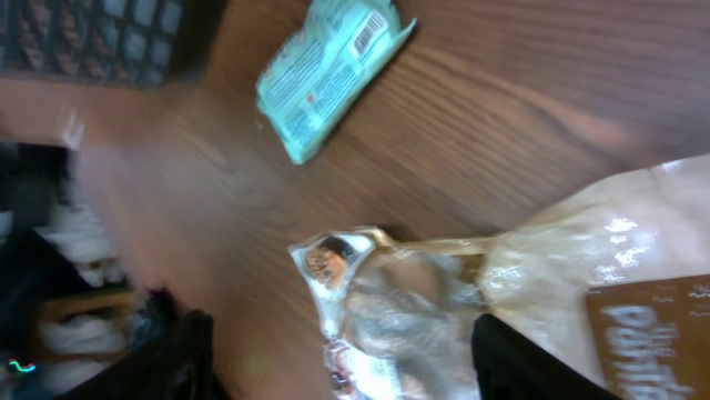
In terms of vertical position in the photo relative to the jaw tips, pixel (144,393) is further down.
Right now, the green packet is 20 cm from the gripper tips.
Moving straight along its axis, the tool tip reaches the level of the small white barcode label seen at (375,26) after 18 cm.
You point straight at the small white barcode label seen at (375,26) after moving 1 cm to the right and 8 cm up.
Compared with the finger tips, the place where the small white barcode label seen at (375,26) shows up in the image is higher.
